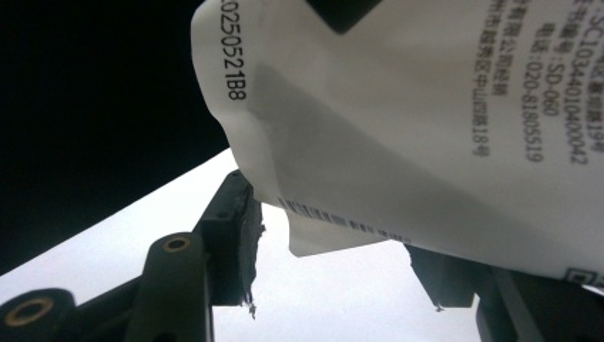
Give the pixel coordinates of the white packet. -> (428, 107)
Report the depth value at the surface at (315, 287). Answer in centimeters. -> Approx. 23.4 cm
